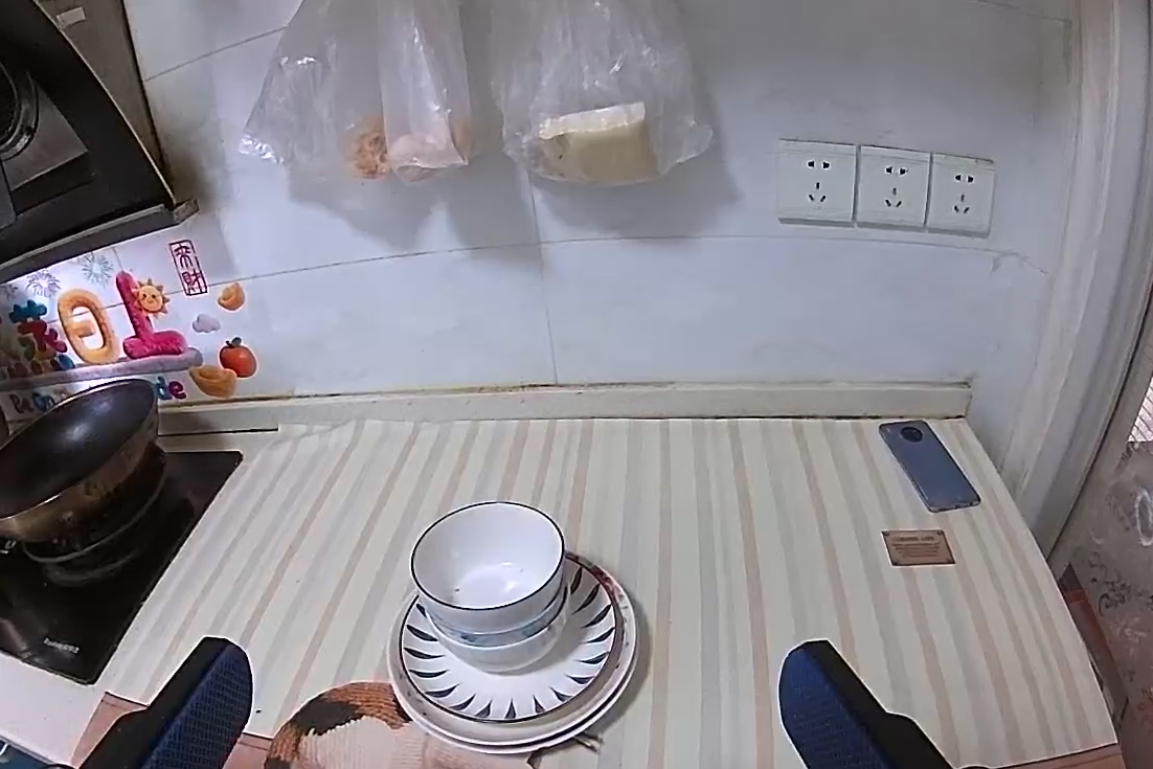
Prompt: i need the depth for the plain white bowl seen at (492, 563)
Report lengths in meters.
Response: Approximately 0.512 m

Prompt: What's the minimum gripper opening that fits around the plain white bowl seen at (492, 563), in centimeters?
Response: Approximately 11.2 cm

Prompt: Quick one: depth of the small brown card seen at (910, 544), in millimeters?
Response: Approximately 547 mm

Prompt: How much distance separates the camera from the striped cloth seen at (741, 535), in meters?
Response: Approximately 0.605 m

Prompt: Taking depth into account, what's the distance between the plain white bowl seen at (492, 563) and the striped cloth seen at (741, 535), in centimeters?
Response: Approximately 26.0 cm

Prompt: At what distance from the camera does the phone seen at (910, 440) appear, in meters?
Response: Approximately 0.656 m

